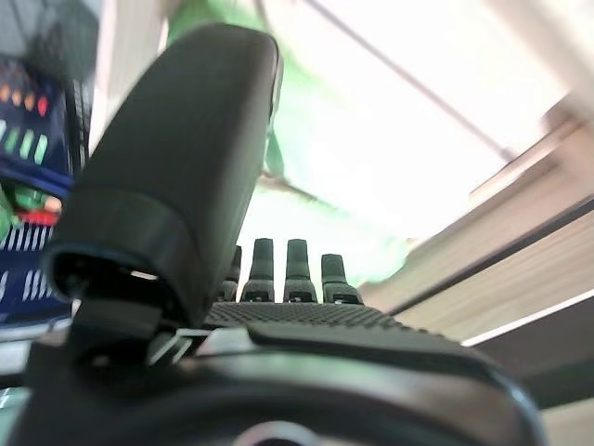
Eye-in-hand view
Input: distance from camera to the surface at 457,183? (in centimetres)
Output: 22.5
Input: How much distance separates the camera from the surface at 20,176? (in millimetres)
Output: 411
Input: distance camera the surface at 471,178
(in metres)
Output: 0.221
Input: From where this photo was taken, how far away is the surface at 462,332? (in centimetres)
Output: 22.4
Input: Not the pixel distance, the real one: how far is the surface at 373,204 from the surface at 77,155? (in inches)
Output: 18.9
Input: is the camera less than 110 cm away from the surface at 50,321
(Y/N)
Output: Y
